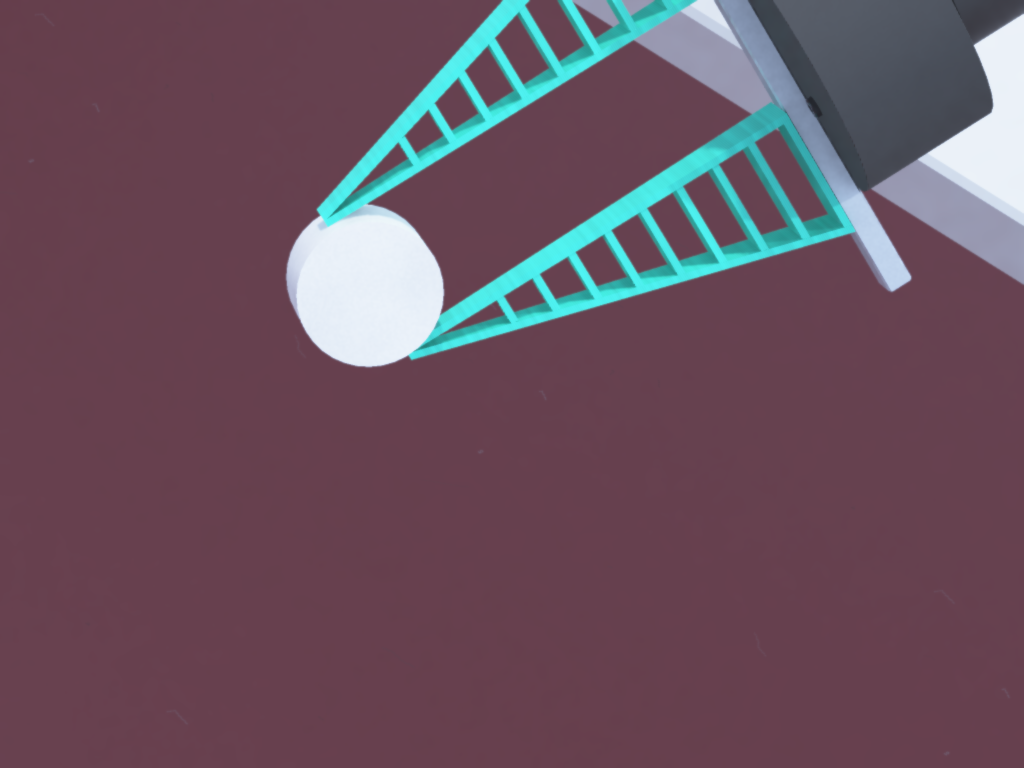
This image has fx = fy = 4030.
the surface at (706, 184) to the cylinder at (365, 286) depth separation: 0.89 m
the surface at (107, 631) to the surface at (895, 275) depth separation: 0.74 m
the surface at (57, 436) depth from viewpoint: 1.68 m
